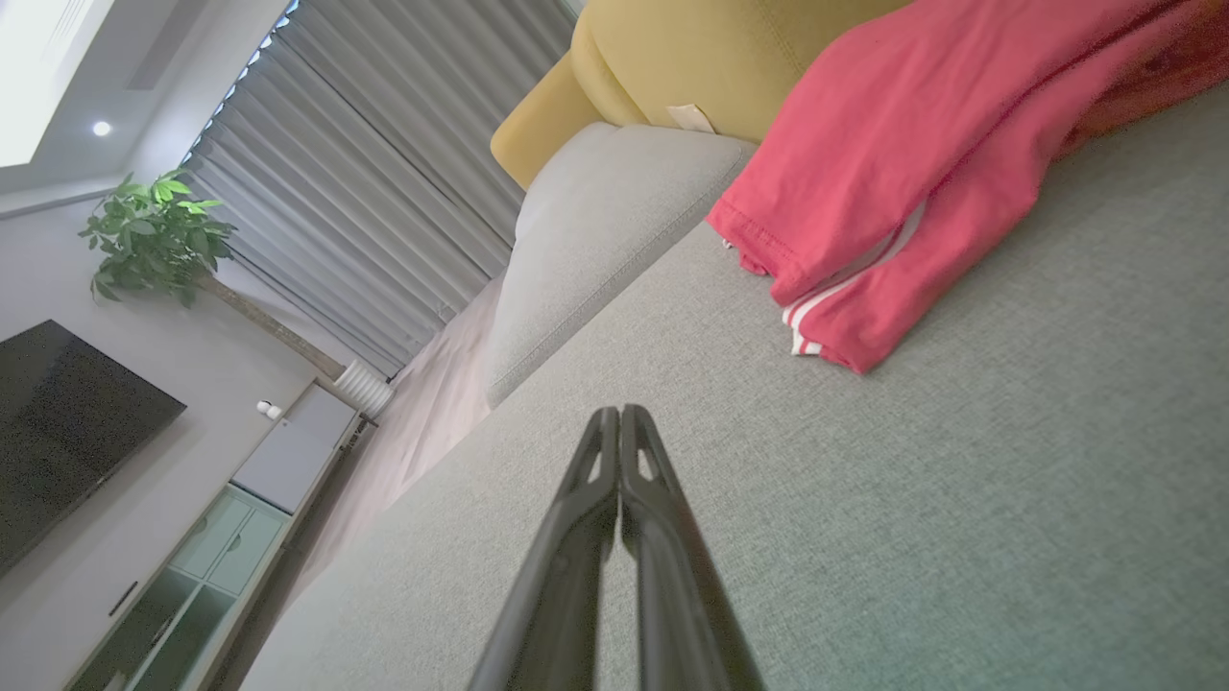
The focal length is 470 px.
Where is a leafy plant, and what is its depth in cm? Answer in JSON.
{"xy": [154, 235], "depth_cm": 257.9}
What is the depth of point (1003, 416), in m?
0.15
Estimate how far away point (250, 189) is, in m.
3.31
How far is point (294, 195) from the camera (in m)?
3.37
